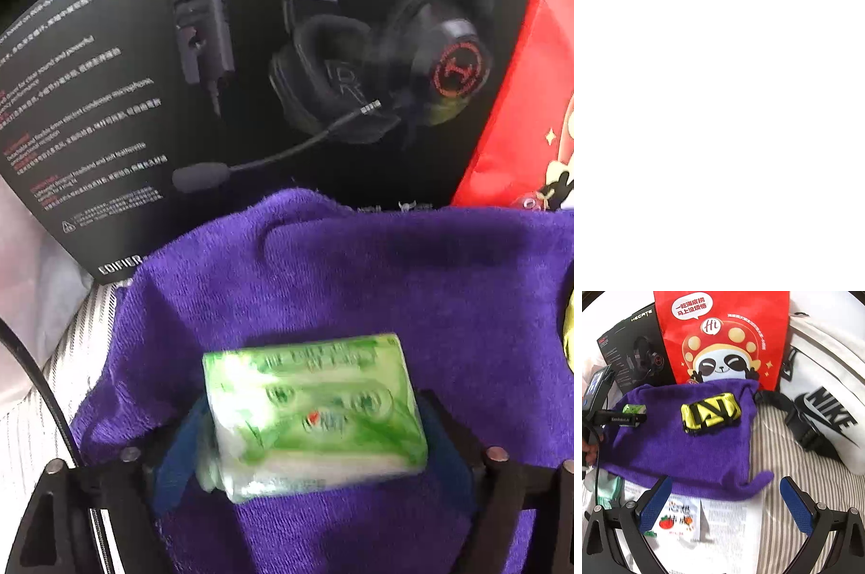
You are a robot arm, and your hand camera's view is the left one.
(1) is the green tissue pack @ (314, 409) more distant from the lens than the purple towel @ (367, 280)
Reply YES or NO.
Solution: NO
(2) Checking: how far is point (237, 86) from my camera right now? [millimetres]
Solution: 78 millimetres
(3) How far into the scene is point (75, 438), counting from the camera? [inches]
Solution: 3.0 inches
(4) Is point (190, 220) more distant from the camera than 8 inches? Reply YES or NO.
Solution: NO
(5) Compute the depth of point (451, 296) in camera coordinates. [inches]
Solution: 5.0 inches
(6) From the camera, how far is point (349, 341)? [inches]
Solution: 4.0 inches
